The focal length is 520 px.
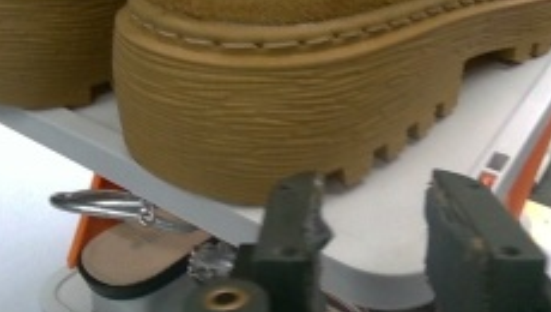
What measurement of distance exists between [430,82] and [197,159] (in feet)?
0.244

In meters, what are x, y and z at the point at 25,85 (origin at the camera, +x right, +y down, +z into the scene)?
(-0.082, -0.023, 0.183)

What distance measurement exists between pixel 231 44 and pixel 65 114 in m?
0.086

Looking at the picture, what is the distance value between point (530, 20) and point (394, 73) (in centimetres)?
8.8

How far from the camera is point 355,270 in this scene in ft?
0.392

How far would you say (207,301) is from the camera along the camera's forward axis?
7.1 cm

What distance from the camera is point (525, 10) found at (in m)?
0.187

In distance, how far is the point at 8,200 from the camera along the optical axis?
1.386 feet

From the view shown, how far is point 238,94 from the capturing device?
5.08 inches

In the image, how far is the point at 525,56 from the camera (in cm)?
20.5

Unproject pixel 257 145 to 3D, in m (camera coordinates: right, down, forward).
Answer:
(-0.004, -0.003, 0.133)

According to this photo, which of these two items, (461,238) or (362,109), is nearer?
(461,238)

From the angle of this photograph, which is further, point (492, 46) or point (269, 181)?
point (492, 46)

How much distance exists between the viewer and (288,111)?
13.0 centimetres

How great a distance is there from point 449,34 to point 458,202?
0.086 m

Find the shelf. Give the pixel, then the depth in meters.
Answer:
[386, 246], 0.123 meters

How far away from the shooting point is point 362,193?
5.62 inches

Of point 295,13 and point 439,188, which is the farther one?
point 295,13
